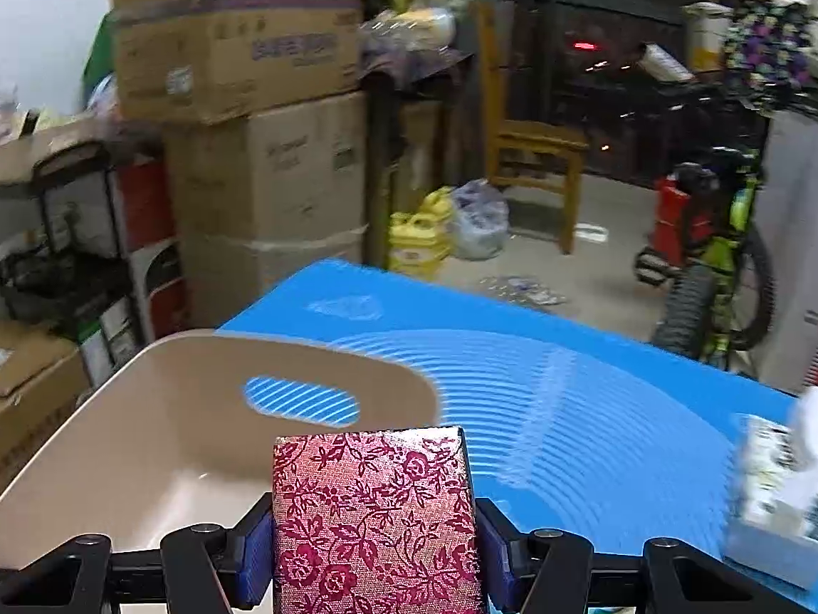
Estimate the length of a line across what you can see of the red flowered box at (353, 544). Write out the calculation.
Physical size ≈ 4.5 cm
Opposite edges: (274, 550), (475, 536)
Size in the image = √((475 - 274)² + (550 - 536)²) = 201 px
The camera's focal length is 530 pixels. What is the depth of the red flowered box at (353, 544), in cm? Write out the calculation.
Distance from the camera = focal length · physical size / size in the image = 530 · 4.5 / 201 = 11.9 cm
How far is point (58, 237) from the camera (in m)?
1.058
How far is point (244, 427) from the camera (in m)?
0.378
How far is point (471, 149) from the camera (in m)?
1.880
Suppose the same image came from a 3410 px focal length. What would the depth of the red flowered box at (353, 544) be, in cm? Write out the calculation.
Distance from the camera = focal length · physical size / size in the image = 3410 · 4.5 / 201 = 76.3 cm
